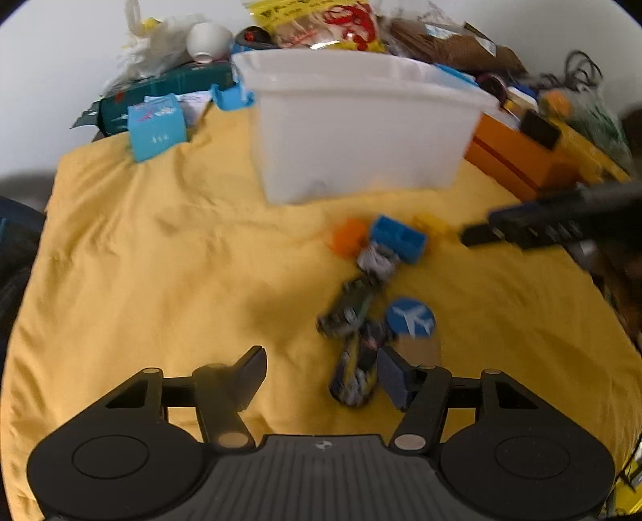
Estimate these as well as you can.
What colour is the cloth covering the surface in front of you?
Yellow.
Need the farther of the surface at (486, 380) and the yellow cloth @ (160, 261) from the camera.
yellow cloth @ (160, 261)
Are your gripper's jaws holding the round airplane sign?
No, they aren't.
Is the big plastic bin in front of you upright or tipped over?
The bin is standing upright.
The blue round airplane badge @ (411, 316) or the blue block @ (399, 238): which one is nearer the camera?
blue round airplane badge
